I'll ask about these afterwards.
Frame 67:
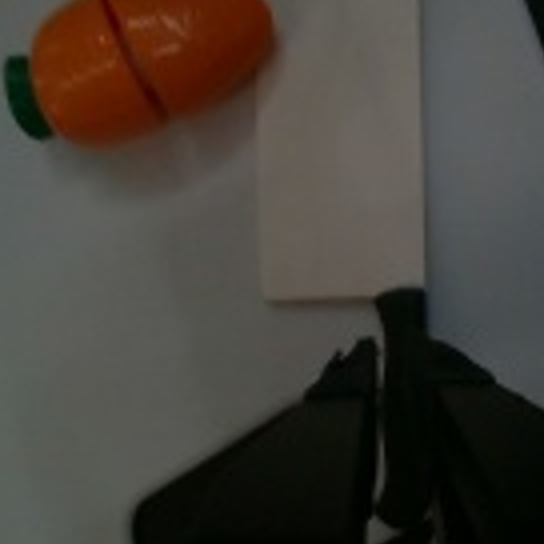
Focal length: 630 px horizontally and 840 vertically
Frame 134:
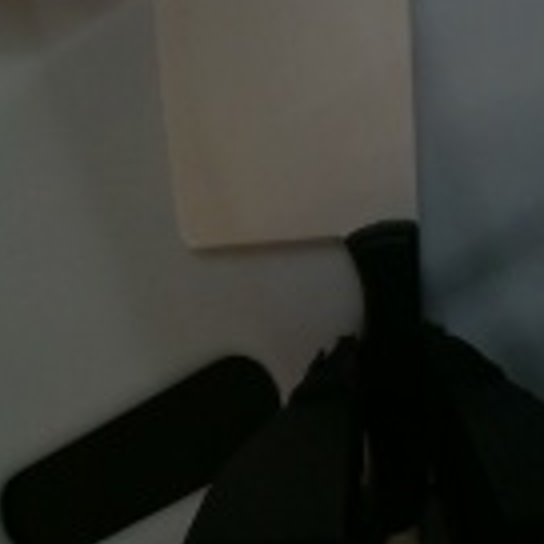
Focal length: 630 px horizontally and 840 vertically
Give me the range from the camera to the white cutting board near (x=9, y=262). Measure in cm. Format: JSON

{"estimate_cm": 15.4}

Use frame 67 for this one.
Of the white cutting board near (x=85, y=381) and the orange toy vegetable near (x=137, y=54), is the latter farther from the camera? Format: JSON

{"estimate": false}

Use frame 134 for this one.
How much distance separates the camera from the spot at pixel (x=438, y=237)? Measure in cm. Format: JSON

{"estimate_cm": 14.0}

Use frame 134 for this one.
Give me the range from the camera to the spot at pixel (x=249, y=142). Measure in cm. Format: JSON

{"estimate_cm": 13.8}

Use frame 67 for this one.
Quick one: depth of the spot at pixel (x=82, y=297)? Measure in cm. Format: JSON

{"estimate_cm": 22.9}

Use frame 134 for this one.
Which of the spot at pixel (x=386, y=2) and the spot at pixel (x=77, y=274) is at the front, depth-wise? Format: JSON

{"estimate": "spot at pixel (x=386, y=2)"}

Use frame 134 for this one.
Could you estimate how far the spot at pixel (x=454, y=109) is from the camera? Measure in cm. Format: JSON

{"estimate_cm": 13.6}

